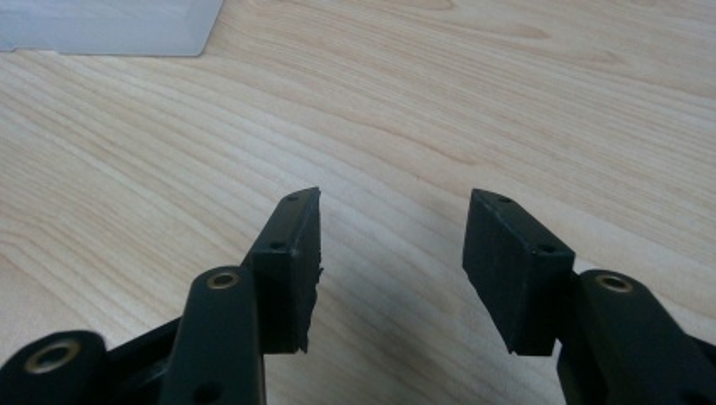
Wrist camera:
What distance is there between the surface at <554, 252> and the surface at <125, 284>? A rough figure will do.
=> 13 centimetres.
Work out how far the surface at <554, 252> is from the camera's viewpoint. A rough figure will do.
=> 7 centimetres.
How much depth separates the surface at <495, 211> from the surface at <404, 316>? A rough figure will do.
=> 3 centimetres.
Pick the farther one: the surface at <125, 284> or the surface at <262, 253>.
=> The surface at <125, 284>.
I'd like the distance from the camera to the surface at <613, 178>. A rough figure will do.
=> 14 centimetres.
